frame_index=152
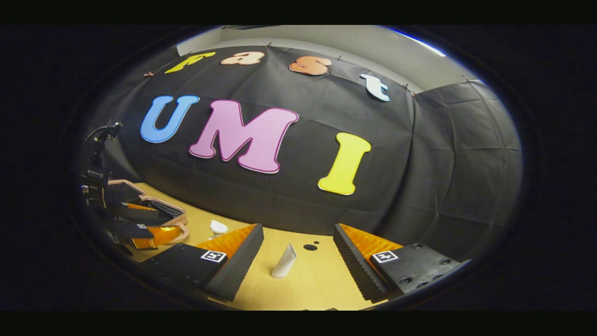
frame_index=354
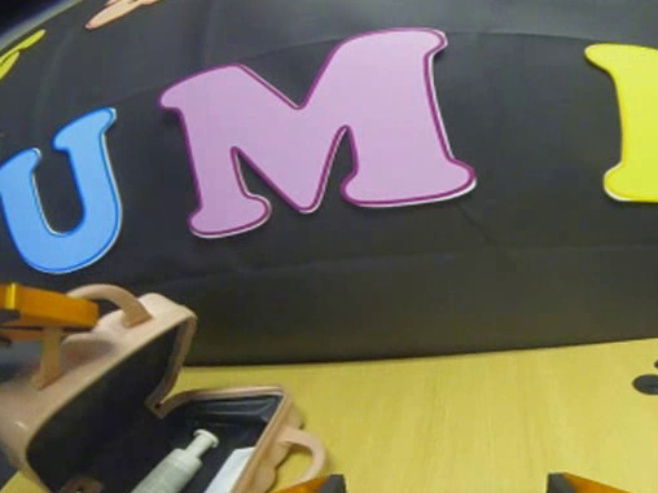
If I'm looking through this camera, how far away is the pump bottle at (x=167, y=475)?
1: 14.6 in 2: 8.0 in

1: 14.6 in

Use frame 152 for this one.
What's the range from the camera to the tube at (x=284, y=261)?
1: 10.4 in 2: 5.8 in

1: 10.4 in

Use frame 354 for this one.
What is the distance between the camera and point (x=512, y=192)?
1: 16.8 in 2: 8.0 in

1: 16.8 in

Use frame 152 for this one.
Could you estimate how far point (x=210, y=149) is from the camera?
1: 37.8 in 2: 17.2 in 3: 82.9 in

2: 17.2 in

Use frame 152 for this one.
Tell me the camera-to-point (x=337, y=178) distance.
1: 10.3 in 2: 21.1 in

2: 21.1 in

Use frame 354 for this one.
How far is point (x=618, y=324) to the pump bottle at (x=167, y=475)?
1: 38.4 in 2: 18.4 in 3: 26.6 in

3: 26.6 in

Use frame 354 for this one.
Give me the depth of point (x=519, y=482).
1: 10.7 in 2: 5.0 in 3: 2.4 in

1: 10.7 in

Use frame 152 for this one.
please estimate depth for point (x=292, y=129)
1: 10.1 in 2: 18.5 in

2: 18.5 in

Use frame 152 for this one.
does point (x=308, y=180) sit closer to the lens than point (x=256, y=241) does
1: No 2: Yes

1: No

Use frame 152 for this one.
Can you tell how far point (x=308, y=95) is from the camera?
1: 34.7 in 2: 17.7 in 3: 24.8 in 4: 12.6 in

2: 17.7 in

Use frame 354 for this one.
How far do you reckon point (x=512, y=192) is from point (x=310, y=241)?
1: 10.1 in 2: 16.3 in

1: 10.1 in

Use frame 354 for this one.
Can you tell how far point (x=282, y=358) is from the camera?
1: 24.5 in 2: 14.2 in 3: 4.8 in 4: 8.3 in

1: 24.5 in

